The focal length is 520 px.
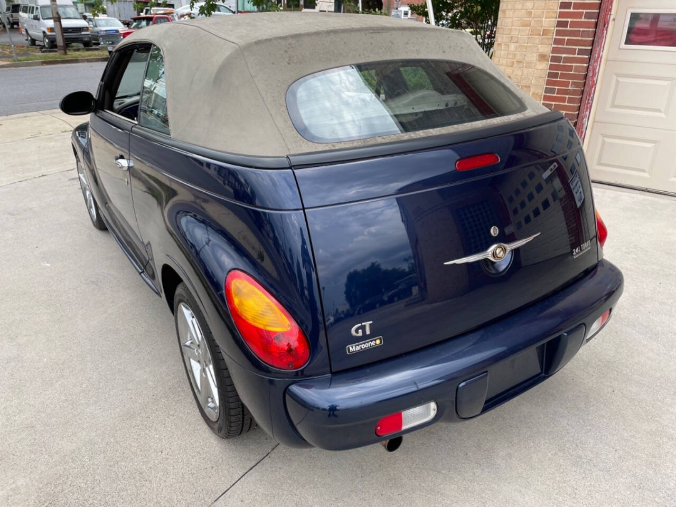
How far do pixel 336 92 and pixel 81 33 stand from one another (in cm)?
2702

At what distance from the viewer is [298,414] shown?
67.2 inches

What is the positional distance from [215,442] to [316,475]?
0.50 meters

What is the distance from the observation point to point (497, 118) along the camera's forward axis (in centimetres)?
220

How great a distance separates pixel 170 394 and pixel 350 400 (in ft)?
4.56

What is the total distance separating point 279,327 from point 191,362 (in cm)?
96

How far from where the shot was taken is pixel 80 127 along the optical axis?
4449 millimetres

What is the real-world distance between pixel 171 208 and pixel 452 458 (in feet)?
5.36

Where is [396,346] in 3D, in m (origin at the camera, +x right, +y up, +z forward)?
(0.20, -0.31, 1.75)

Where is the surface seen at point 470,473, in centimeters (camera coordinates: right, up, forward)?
(56, -92, 217)

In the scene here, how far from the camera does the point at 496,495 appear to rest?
206 centimetres

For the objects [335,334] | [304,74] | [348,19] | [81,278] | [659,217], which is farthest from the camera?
[659,217]

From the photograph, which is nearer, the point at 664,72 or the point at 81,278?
the point at 81,278

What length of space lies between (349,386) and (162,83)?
1.77 metres

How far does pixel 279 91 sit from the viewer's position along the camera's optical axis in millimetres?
1992

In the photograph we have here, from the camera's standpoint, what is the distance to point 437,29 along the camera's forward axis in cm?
250

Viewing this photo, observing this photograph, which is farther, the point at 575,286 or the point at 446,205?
the point at 575,286

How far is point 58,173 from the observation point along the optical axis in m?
6.45

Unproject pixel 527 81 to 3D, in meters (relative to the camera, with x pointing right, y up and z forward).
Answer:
(2.12, 1.92, 5.77)

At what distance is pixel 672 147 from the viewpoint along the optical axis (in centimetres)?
523

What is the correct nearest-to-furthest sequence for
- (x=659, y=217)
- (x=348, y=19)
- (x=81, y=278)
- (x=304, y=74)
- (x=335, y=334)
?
(x=335, y=334) → (x=304, y=74) → (x=348, y=19) → (x=81, y=278) → (x=659, y=217)

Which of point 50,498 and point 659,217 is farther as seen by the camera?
point 659,217

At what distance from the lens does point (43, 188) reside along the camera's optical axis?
19.3 ft
